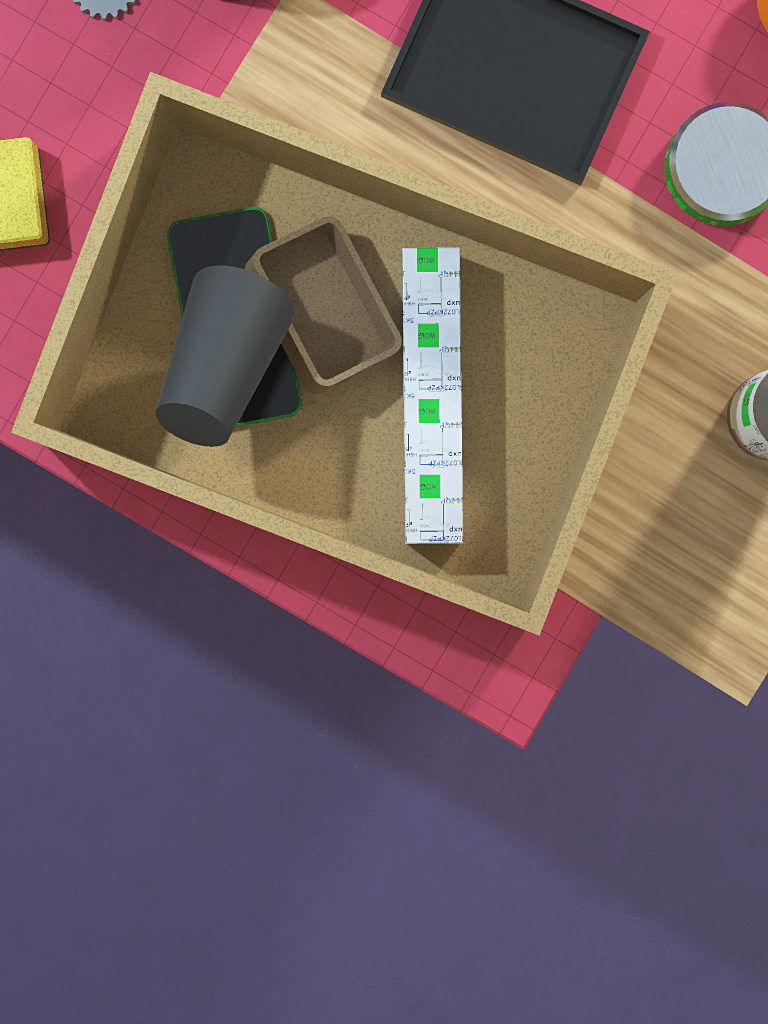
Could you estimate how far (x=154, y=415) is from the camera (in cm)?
156.3

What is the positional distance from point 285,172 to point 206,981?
106.3cm

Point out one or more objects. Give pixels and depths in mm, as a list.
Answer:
- can (720, 164): 1533 mm

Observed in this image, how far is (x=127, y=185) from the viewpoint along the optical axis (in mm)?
1458

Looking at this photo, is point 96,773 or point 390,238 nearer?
point 390,238

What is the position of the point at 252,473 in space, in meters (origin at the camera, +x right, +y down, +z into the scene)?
(-0.095, -0.028, 1.563)

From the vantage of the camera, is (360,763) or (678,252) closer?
(678,252)

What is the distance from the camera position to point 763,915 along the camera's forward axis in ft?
7.572

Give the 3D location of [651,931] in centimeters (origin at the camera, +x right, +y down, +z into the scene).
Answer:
(28.7, 45.0, 230.8)

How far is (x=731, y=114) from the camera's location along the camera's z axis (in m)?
1.533

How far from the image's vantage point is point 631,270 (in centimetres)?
144.6

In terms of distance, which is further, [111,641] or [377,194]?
[111,641]

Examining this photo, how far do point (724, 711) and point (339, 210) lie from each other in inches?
37.38

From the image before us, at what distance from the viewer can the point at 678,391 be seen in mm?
1566

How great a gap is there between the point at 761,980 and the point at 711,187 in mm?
1080

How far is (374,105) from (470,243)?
4.83 inches

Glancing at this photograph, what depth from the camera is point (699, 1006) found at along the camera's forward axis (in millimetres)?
2307

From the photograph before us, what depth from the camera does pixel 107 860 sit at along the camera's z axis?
230.9 centimetres
